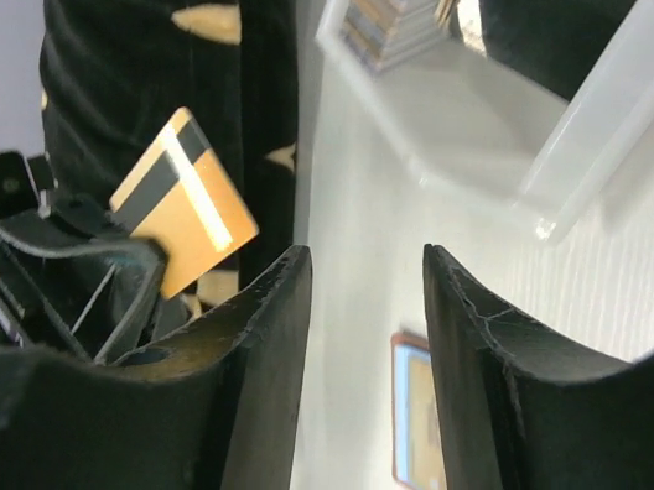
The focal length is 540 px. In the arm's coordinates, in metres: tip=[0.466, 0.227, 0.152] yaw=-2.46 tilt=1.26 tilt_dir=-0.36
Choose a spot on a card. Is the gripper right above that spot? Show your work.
Card: pixel (177, 204)
Going straight down, the gripper lands at: (651, 248)
Error right in the picture: about -0.089 m
Error up in the picture: about 0.017 m
Picture right, in the arm's axes = (cos(yaw), sin(yaw)) = (cos(-2.46), sin(-2.46)) = (-0.777, -0.630)
Picture up, in the arm's axes = (-sin(yaw), cos(yaw)) = (0.630, -0.777)
Move = error right * picture right + error up * picture up = -0.089 * (-0.777, -0.630) + 0.017 * (0.630, -0.777) = (0.080, 0.043) m
Goal = tip + move = (0.466, 0.227) + (0.080, 0.043) = (0.546, 0.270) m
Length of the move = sqrt(0.080^2 + 0.043^2) = 0.091 m
Lined up (within 0.02 m)? 0.091 >= 0.02, so no
